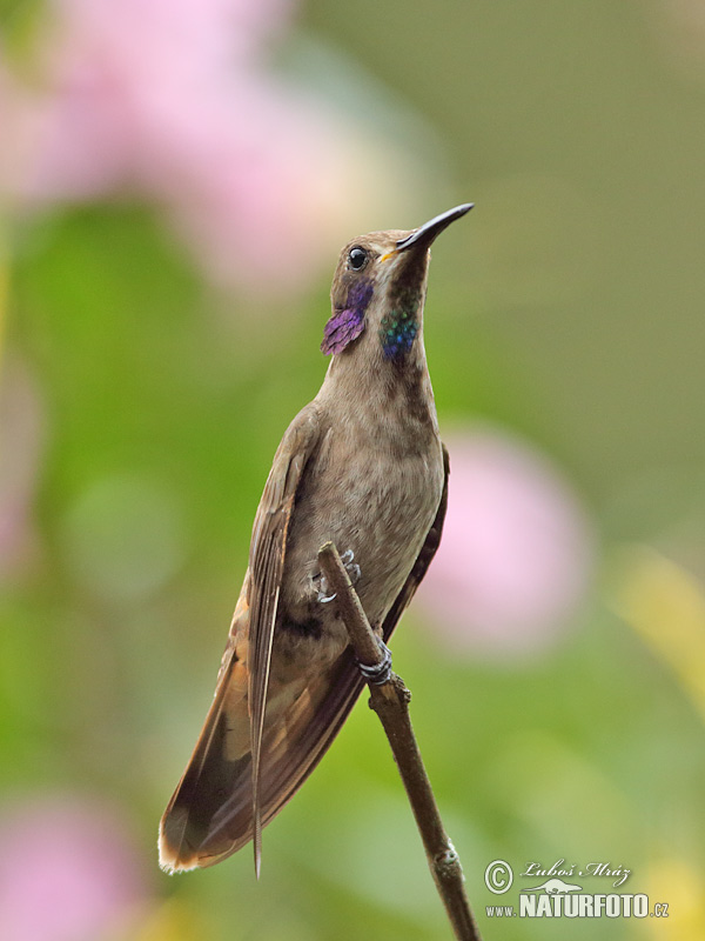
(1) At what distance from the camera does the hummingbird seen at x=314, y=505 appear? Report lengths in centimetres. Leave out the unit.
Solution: 30.1
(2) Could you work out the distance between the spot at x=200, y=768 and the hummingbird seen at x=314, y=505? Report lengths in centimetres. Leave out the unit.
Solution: 4.5
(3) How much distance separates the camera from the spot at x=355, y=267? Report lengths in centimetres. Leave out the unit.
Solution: 28.3
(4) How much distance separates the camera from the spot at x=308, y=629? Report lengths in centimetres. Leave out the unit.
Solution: 30.5
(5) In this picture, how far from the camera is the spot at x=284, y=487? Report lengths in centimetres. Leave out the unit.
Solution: 29.4
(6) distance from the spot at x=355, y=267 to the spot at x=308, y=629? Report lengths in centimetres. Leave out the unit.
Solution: 6.0
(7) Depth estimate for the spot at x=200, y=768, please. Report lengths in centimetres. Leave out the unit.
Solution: 29.1
